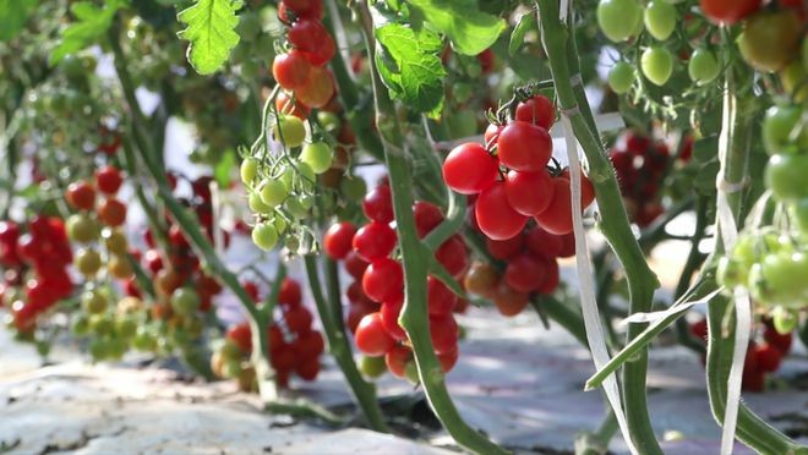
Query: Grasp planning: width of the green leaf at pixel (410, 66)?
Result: ~1.4 inches
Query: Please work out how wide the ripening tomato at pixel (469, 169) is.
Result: ~1.0 inches
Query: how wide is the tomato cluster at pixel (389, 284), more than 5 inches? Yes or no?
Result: No
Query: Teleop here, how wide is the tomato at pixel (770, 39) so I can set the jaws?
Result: ~1.1 inches
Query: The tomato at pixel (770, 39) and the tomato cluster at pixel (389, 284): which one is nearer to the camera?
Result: The tomato
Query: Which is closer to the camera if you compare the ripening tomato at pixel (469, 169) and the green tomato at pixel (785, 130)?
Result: The green tomato
